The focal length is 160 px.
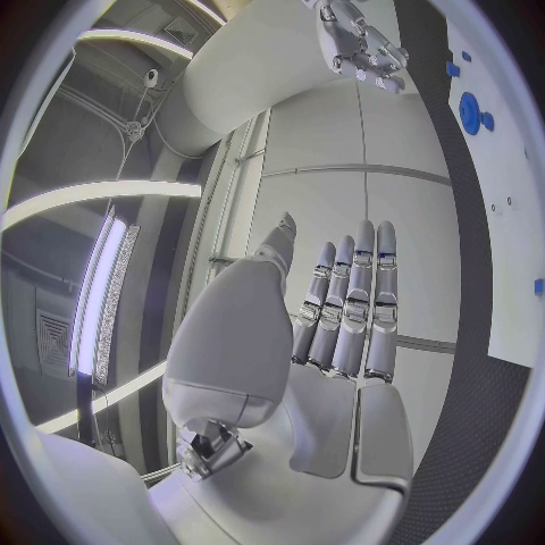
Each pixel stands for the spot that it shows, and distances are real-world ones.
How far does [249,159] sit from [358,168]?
1620mm

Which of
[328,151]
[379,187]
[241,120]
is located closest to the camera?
[379,187]

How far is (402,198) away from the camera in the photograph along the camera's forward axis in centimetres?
69.2

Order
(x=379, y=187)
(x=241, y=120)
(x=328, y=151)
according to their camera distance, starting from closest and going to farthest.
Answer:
(x=379, y=187), (x=328, y=151), (x=241, y=120)

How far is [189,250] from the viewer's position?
1538 mm

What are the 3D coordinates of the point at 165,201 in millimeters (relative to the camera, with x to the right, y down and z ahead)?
(-1377, -737, 1550)

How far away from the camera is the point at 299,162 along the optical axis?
3.543 feet

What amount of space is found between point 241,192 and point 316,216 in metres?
1.337

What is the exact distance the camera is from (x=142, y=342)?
1.354m

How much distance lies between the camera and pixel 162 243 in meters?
1.522

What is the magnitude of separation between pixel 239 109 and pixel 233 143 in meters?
0.958

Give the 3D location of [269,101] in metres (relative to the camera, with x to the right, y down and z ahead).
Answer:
(-0.054, -1.281, 1.075)

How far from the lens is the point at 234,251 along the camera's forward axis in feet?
6.124

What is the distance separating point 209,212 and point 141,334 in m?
1.485

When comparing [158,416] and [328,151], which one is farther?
[158,416]

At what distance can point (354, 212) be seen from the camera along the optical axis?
2.763ft

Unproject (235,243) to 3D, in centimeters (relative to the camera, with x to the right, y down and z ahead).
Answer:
(-49.9, -31.8, 186.9)

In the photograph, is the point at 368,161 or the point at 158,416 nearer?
the point at 368,161

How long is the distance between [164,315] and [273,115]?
2.164 metres

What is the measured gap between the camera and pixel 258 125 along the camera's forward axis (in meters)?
1.954

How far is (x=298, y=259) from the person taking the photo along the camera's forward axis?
1009mm

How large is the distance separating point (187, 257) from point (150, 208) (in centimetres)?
71.8

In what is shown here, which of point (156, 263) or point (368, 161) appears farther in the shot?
point (156, 263)
